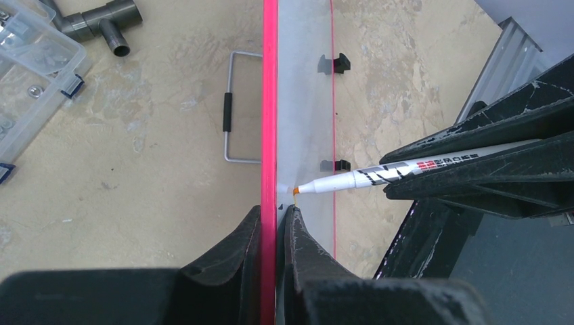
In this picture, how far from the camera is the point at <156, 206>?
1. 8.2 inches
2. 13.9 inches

2

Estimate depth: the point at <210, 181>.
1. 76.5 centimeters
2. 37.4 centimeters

2

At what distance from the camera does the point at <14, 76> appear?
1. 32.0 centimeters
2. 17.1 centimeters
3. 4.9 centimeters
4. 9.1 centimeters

1

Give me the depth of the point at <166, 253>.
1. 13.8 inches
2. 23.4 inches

1

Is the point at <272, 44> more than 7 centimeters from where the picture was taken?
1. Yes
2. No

1

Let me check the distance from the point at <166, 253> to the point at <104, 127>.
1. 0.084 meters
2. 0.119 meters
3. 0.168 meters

3

